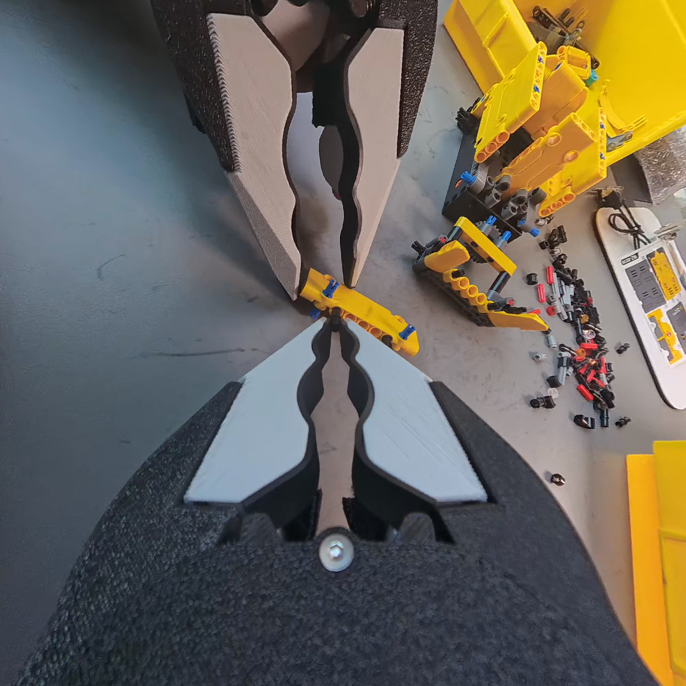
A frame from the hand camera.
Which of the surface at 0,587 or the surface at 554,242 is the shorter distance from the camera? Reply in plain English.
Of the surface at 0,587 and the surface at 554,242, the one in front from the camera's view is the surface at 0,587.
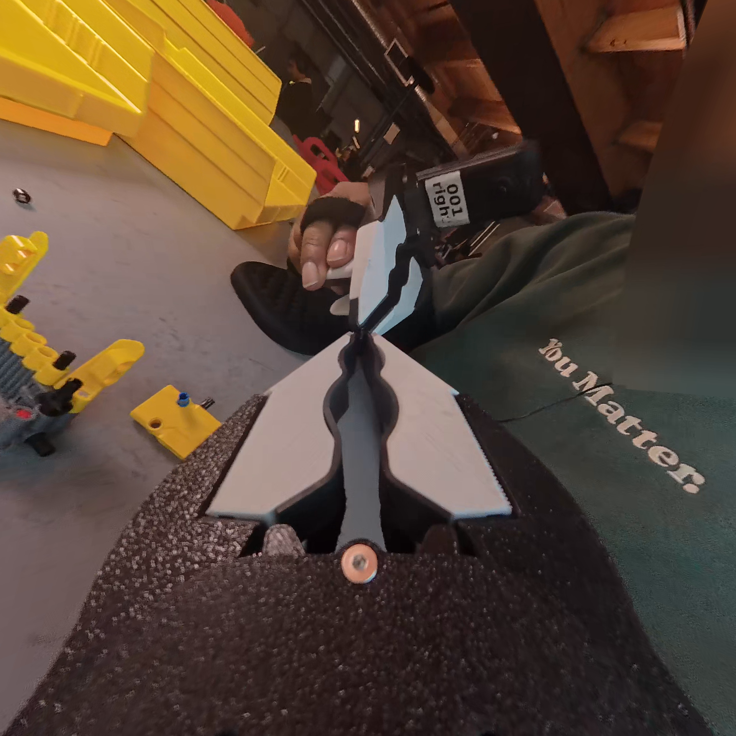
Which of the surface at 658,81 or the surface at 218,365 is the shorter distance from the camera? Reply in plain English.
Of the surface at 658,81 and the surface at 218,365, the one in front from the camera's view is the surface at 218,365.
